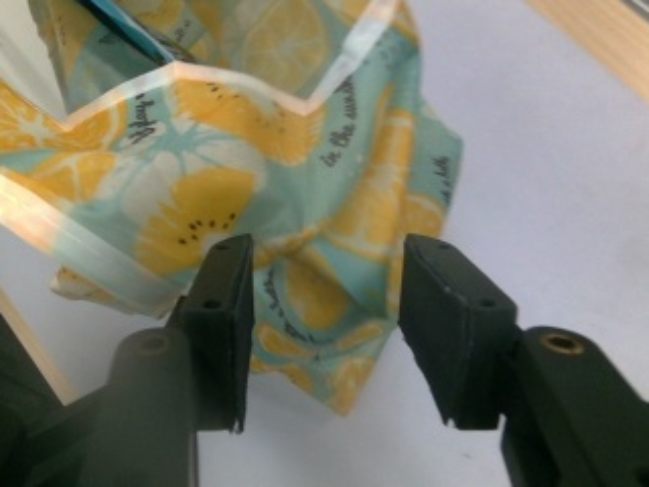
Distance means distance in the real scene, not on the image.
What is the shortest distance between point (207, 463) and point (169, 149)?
0.31 m

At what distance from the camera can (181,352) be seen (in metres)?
0.07

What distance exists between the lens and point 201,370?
0.07 metres

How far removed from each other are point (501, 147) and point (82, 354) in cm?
38.7

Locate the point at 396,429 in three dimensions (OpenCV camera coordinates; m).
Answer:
(0.054, 0.141, 0.339)

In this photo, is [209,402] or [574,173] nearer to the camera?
[209,402]

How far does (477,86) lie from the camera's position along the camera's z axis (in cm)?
37.7

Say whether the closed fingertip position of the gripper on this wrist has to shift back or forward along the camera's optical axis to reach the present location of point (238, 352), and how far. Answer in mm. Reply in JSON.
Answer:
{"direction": "back", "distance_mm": 37}

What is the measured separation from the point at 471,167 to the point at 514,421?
0.32 metres

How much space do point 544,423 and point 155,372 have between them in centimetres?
5.3

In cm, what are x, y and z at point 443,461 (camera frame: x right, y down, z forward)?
(8.8, 16.2, 33.5)

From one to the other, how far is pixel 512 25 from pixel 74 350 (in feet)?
1.51

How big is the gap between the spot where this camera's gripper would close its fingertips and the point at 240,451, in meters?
0.28

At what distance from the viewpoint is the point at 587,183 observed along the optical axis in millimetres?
364

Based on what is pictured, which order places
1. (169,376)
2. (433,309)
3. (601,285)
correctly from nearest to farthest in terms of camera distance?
(169,376) < (433,309) < (601,285)

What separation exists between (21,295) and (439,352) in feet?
1.31

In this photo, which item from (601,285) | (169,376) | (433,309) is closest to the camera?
(169,376)

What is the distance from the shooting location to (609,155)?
0.37m

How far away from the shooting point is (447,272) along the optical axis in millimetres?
84

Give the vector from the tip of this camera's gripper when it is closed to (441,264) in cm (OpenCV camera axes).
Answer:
(2.2, -0.2, -2.6)

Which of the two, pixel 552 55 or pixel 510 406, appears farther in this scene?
pixel 552 55

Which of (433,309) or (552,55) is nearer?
(433,309)

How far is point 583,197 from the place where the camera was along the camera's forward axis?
36.2 centimetres

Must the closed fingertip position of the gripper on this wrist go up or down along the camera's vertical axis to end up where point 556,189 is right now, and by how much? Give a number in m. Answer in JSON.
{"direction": "up", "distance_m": 0.049}

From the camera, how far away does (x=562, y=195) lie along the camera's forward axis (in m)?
0.36

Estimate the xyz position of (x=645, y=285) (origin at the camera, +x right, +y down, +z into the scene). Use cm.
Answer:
(24.2, 3.2, 35.2)

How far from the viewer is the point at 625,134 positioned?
0.37 metres
